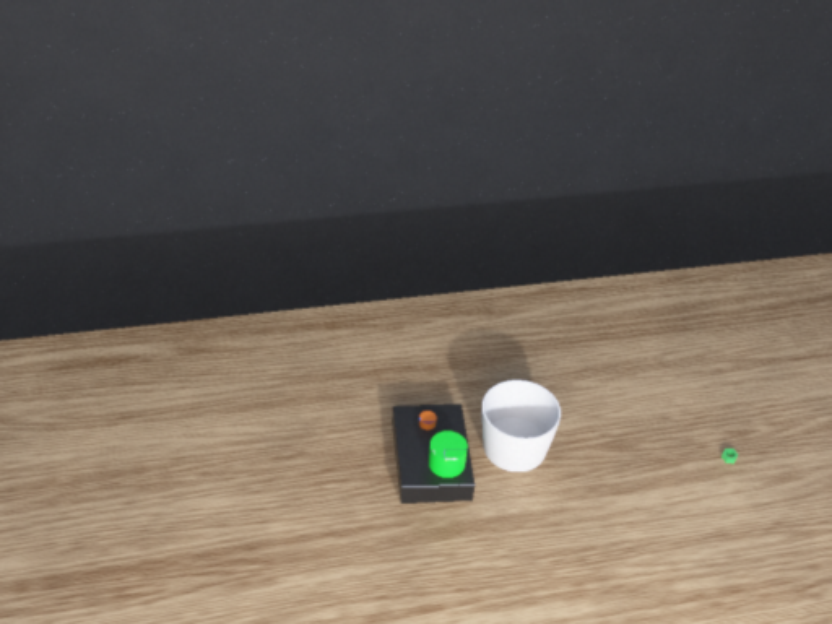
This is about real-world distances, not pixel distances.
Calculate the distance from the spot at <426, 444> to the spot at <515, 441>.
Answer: 8 centimetres.
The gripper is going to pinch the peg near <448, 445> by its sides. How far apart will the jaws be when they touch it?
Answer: 3 centimetres.
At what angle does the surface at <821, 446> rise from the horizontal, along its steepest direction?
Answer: 0°.
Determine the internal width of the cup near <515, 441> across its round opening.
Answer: 7 centimetres.
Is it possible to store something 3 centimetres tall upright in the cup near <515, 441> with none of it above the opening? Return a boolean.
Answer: True
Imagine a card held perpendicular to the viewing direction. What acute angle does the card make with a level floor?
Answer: 46°.
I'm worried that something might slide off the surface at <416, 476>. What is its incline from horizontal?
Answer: 0°.
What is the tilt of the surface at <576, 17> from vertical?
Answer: 0°.
